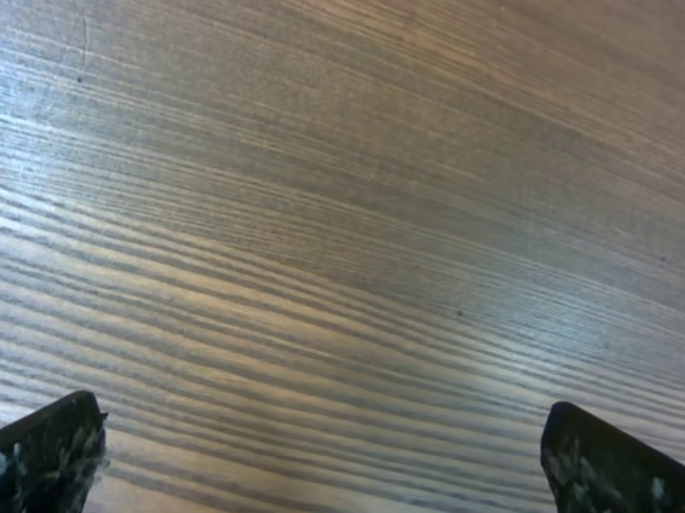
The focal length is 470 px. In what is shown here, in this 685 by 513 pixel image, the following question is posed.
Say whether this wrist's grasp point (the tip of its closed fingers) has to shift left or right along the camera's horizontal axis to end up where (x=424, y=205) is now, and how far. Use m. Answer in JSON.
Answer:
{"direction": "right", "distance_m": 0.045}

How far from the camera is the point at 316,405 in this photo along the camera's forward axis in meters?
0.22

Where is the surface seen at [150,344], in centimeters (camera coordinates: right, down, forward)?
(-8.3, 3.8, 19.8)

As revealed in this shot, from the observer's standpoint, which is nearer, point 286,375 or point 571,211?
point 286,375

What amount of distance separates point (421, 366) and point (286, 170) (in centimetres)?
11.8

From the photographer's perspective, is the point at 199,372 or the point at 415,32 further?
the point at 415,32

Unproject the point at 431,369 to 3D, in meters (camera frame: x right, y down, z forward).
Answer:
(0.045, 0.058, 0.237)

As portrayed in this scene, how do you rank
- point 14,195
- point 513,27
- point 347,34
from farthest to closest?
point 513,27, point 347,34, point 14,195

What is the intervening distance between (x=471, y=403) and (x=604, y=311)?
98 mm

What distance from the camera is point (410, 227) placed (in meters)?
0.23

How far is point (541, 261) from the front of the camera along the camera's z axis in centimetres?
25.7

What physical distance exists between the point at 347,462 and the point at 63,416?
167 mm

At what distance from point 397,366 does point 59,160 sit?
179 mm

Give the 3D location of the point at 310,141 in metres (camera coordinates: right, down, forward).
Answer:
(-0.015, -0.055, 0.221)

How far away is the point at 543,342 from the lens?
25.6 cm

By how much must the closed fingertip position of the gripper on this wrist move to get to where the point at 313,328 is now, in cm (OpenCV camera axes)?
(-1.0, 0.0, 12.4)

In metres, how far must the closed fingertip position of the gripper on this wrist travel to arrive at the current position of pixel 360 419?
0.14

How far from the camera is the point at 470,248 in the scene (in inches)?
9.62

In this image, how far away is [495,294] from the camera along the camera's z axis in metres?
0.25

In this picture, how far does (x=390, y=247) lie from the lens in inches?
9.10

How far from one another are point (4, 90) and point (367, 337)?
0.19 m

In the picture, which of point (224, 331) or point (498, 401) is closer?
point (224, 331)

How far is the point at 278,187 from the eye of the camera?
0.708ft

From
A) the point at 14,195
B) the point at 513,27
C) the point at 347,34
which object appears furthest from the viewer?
the point at 513,27

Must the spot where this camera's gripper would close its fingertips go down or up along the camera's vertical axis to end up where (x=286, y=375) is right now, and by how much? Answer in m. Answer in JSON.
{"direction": "down", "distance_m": 0.021}

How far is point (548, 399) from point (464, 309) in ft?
0.24

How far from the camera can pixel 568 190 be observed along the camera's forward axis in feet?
0.86
